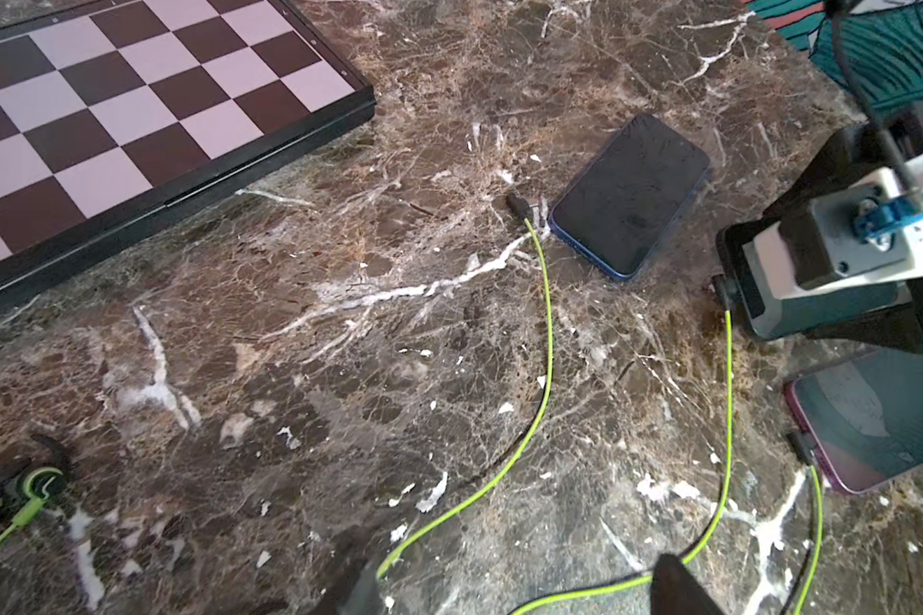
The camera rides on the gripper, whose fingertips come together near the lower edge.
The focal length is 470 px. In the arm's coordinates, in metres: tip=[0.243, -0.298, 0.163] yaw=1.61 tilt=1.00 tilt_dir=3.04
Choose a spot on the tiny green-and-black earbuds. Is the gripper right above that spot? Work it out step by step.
Tiny green-and-black earbuds: pixel (30, 485)
Where the gripper would land: (442, 590)
Error right in the picture ≈ -0.173 m
Error up in the picture ≈ 0.035 m
Picture right, in the arm's axes = (cos(yaw), sin(yaw)) = (cos(1.61), sin(1.61)) = (-0.039, 0.999)
Picture up, in the arm's axes = (-sin(yaw), cos(yaw)) = (-0.999, -0.039)
Move = error right · picture right + error up · picture up = -0.173 · (-0.039, 0.999) + 0.035 · (-0.999, -0.039) = (-0.028, -0.174) m
Goal = tip + move = (0.243, -0.298) + (-0.028, -0.174) = (0.215, -0.472) m
Distance to move = √((-0.028)² + (-0.174)²) = 0.176 m
Lined up (within 0.02 m)? 0.176 ≥ 0.02, so no
